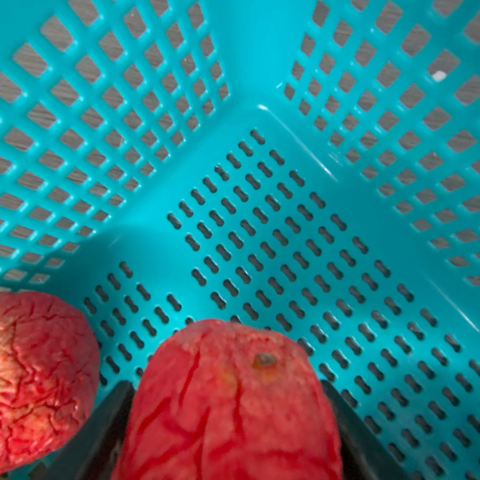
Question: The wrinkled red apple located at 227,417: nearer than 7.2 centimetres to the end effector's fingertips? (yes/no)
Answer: yes

